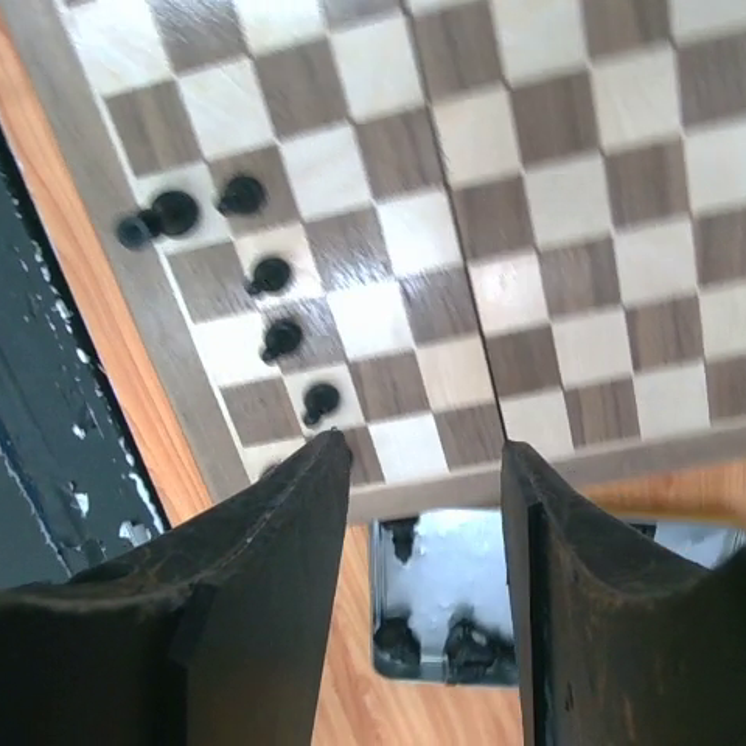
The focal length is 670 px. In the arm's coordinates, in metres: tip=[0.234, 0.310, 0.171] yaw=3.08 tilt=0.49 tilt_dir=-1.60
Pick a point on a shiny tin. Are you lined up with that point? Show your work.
Shiny tin: pixel (449, 568)
Where the gripper would land: (441, 292)
Gap right in the image: about 0.002 m
Gap up in the image: about -0.159 m
Image right, in the arm's axes = (cos(yaw), sin(yaw)) = (cos(3.08), sin(3.08)) = (-0.998, 0.062)
Image up, in the arm's axes = (-sin(yaw), cos(yaw)) = (-0.062, -0.998)
Move = gap right * image right + gap up * image up = 0.002 * (-0.998, 0.062) + (-0.159) * (-0.062, -0.998) = (0.008, 0.159) m
Goal = tip + move = (0.234, 0.310) + (0.008, 0.159) = (0.242, 0.469) m
Distance to move = sqrt(0.008^2 + 0.159^2) = 0.159 m
Lined up (within 0.02 m)? 0.159 >= 0.02, so no
